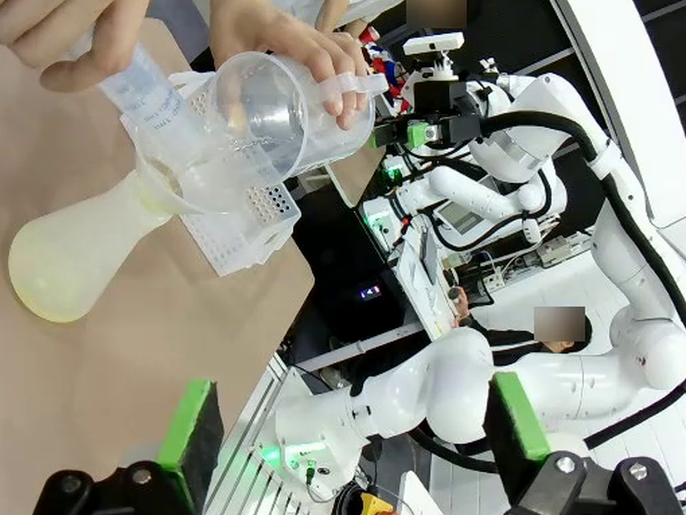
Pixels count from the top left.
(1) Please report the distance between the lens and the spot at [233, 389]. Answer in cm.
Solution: 59.6 cm or so.
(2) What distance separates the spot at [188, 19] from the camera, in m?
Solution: Its depth is about 2.916 m.
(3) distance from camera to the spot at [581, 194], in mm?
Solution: 4283 mm.
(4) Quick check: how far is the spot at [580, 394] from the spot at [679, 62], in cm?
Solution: My estimate is 438.2 cm.
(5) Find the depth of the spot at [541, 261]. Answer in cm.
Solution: I'd say 448.2 cm.
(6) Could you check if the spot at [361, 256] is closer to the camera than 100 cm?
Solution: No
